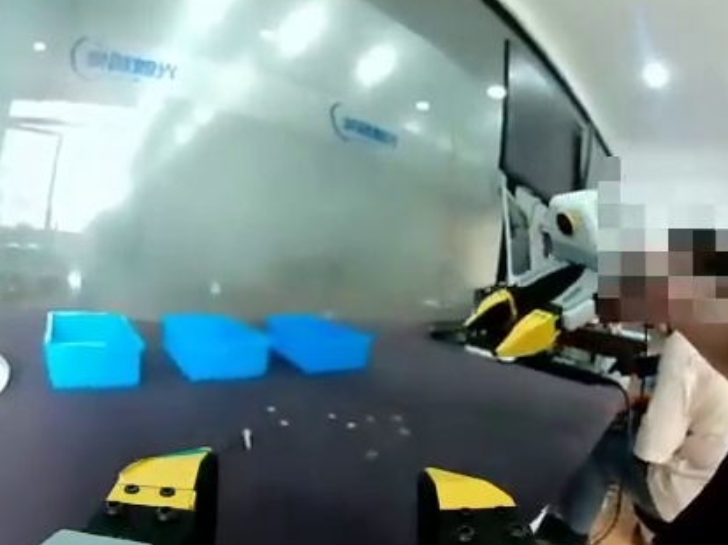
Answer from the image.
**Depth reading at the spot at column 67, row 130?**
19.9 inches

**Give an estimate of the distance between the spot at column 421, row 313 and the spot at column 320, row 414.**
34.6 inches

**Would the spot at column 280, row 108 be more than 48 inches from the camera in this shot?**
no

